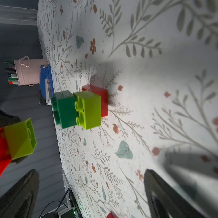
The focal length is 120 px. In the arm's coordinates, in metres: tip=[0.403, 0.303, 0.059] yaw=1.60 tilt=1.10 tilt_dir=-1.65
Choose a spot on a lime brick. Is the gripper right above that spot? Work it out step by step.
Lime brick: at (19, 138)
Going straight down, the gripper lands at: (139, 155)
Gap right in the picture ≈ -0.057 m
Gap up in the picture ≈ 0.012 m
Picture right, in the arm's axes = (cos(yaw), sin(yaw)) = (cos(1.60), sin(1.60)) = (-0.029, 1.000)
Picture up, in the arm's axes = (-sin(yaw), cos(yaw)) = (-1.000, -0.029)
Move = gap right × picture right + gap up × picture up = -0.057 × (-0.029, 1.000) + 0.012 × (-1.000, -0.029) = (-0.010, -0.057) m
Target = tip + move = (0.403, 0.303) + (-0.010, -0.057) = (0.393, 0.246) m
Distance to move = √((-0.010)² + (-0.057)²) = 0.058 m
Lined up (within 0.02 m)? 0.058 ≥ 0.02, so no
